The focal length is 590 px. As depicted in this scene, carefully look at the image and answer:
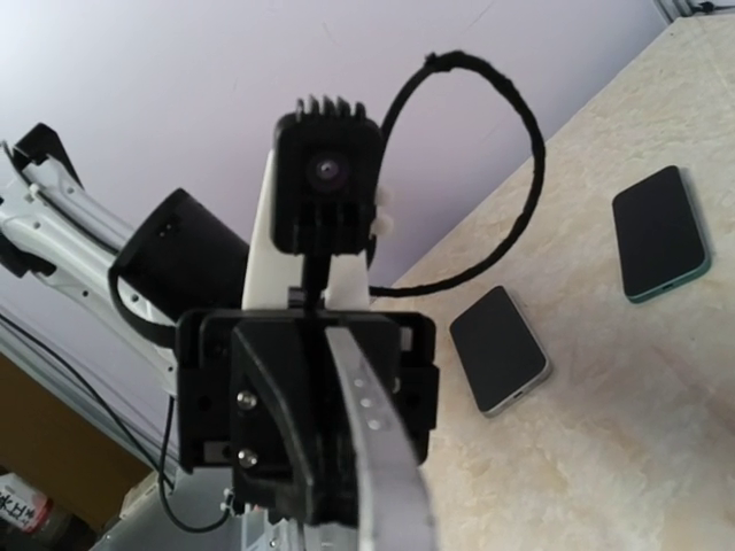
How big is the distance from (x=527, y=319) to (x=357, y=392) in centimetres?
40.9

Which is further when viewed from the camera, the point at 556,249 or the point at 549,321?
the point at 556,249

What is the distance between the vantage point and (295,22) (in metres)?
0.707

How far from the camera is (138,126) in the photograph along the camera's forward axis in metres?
0.718

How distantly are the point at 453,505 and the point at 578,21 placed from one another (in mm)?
677

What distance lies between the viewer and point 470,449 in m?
0.455

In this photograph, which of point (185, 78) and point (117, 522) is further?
point (117, 522)

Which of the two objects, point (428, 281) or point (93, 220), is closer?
point (93, 220)

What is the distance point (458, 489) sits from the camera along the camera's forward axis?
0.431m

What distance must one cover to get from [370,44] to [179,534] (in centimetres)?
68.3

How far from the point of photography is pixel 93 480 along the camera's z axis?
61.03 inches

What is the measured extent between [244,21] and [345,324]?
614 mm

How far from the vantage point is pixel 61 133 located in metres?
0.703

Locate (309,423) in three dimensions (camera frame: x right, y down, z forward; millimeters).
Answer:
(-14, 40, 154)

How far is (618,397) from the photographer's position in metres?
0.380

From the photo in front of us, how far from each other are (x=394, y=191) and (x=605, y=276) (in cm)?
37.9

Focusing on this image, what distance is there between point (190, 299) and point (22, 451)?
153.5 centimetres

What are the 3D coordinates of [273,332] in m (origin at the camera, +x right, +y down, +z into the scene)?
(-0.029, 0.019, 0.193)

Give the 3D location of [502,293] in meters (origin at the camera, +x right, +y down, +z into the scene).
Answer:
(0.137, 0.017, 0.563)

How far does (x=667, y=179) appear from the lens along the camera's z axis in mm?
486

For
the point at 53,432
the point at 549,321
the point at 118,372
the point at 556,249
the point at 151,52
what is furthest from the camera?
the point at 53,432

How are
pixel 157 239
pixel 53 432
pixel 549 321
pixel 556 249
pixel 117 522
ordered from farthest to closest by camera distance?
pixel 53 432 → pixel 117 522 → pixel 556 249 → pixel 549 321 → pixel 157 239

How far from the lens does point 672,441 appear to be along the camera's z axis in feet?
1.065
